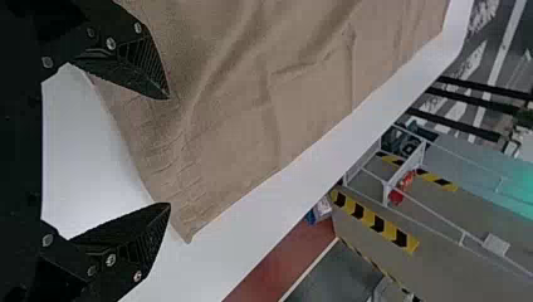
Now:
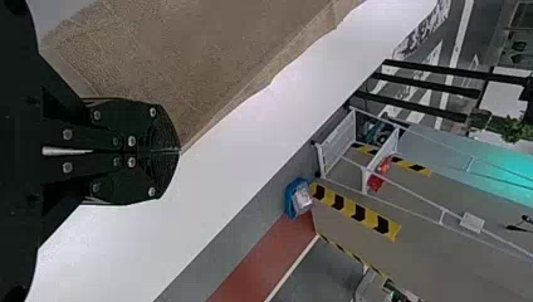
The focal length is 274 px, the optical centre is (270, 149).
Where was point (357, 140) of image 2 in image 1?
[382, 148]
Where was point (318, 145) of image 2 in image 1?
hidden
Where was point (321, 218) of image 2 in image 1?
[341, 224]
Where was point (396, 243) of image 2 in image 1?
[414, 257]
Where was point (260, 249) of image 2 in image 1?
[280, 251]
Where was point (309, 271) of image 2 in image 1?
[327, 270]
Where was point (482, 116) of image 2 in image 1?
[530, 116]
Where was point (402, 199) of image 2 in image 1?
[424, 214]
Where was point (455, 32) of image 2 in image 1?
[503, 30]
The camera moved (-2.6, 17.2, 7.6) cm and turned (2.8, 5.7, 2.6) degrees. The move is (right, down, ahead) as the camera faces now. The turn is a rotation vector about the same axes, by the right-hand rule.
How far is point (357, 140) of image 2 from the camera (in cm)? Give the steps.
Same point in image 1: (382, 148)
Lens distortion: small
Without the rotation = (382, 148) rotated by (-2.8, -5.7, -2.6) degrees = (352, 157)
Parallax in y = 157 − 140 = 17 px
Pixels from centre = 157 − 149 = 8 px
Depth = (focal length × move down − pixels from centre × move ahead) ÷ parallax = (274 × 17.2 − 8 × 7.6) ÷ 17 = (4712.8 − 60.8) ÷ 17 = 4652 ÷ 17 = 273.6 cm
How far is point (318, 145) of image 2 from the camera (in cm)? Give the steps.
Same point in image 1: hidden, so can't triangulate
Estimated depth ≈ 217.0 cm
